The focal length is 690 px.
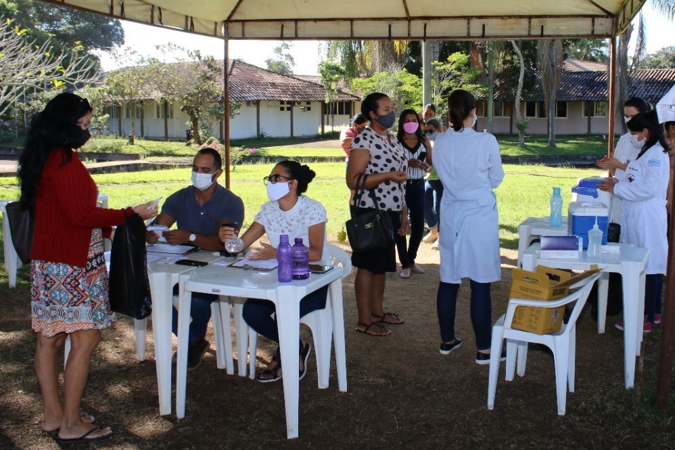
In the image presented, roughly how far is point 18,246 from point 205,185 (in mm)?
1406

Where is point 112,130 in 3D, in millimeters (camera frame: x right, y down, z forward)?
(-13072, -5504, 40094)

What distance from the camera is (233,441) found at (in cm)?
364

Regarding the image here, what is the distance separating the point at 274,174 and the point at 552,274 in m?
1.79

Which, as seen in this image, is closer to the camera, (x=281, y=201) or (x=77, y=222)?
(x=77, y=222)

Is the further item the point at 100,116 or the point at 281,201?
the point at 100,116

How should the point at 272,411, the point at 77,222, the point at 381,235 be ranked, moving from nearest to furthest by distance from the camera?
the point at 77,222, the point at 272,411, the point at 381,235

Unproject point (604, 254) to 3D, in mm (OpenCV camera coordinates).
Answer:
(1709, 186, 4418)

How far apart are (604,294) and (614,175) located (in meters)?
1.07

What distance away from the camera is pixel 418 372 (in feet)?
15.1

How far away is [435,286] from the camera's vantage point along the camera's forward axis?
6.88m

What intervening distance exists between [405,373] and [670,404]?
1.59m

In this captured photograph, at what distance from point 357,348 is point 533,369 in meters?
1.25

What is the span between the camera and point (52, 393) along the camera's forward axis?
3.58m

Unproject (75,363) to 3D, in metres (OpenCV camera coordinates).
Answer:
(-1.34, 0.71, 3.52)

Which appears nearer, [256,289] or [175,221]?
[256,289]

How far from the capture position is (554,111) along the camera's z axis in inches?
1332

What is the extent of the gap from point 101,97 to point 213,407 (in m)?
30.3

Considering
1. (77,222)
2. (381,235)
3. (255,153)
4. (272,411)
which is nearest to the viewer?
(77,222)

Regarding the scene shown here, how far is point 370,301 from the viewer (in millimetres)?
5461

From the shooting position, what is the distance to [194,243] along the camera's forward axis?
15.1ft

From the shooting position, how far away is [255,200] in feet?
44.4

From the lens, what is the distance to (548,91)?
32094 mm
